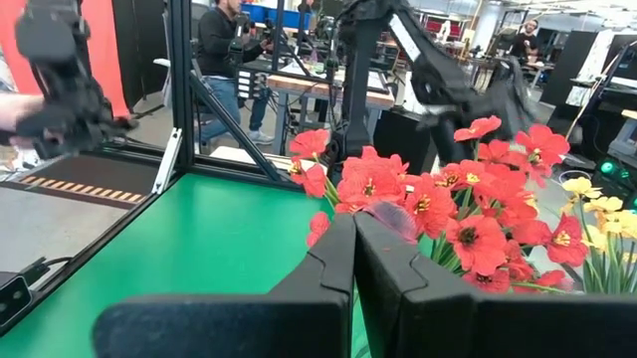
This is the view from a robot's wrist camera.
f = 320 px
How far into the scene is pixel <304, 178>, counting from the camera? A rough figure will do.
Answer: around 23 cm
Relative to the camera, is pixel <618, 107> nearer than pixel <302, 266>?
Answer: no
Which has the larger distance to the camera, pixel <127, 59> or pixel <54, 279>?
Answer: pixel <127, 59>
Estimate depth: pixel <609, 78>. A rough figure will do.
Answer: around 310 cm
What depth would a depth sensor at the camera report for pixel <119, 35>? A rough figure will do.
Answer: around 304 cm
